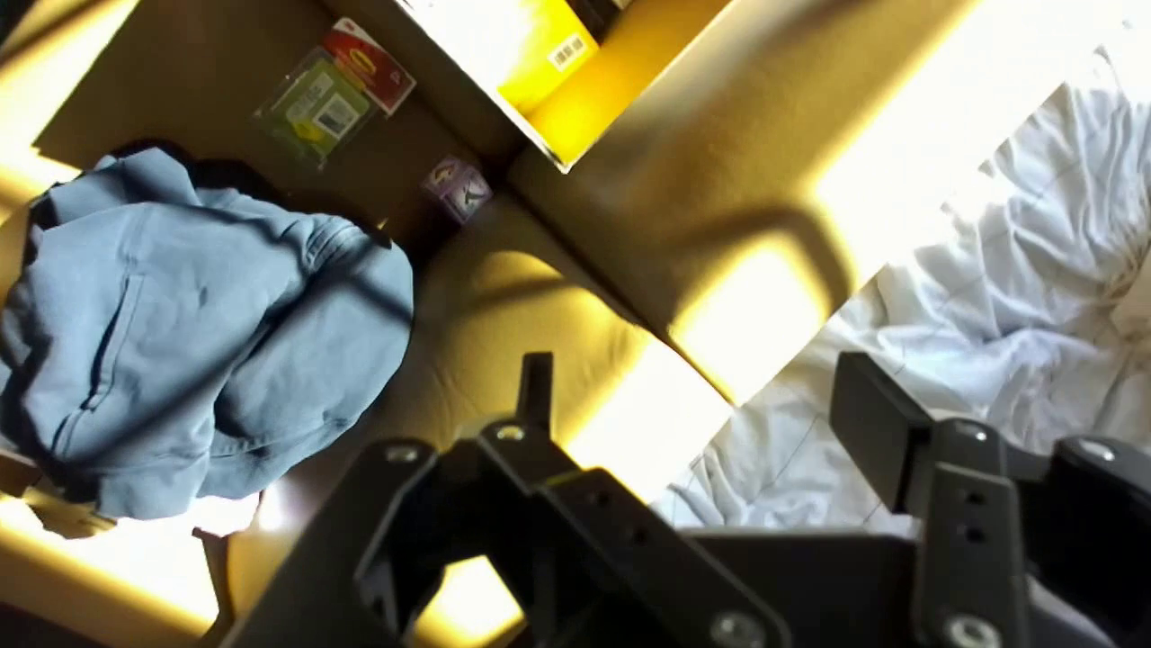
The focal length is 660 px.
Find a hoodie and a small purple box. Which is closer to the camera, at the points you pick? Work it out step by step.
Hoodie: at (199, 333), depth ≈ 68.5 cm
Small purple box: at (456, 187), depth ≈ 89.9 cm
Depths: 68.5 < 89.9
Closer: hoodie
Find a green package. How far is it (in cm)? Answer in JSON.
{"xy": [319, 112], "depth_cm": 81.5}
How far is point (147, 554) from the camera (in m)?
0.755
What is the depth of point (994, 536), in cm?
8.8
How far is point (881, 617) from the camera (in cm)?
8.3
